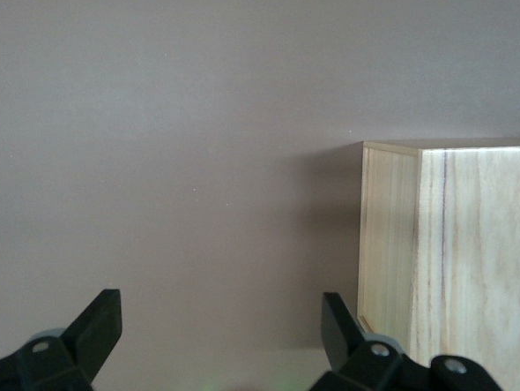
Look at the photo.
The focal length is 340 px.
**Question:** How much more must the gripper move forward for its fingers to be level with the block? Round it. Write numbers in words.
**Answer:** Twenty-six centimetres

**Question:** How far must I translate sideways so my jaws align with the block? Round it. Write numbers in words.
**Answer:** Right: twenty-six centimetres

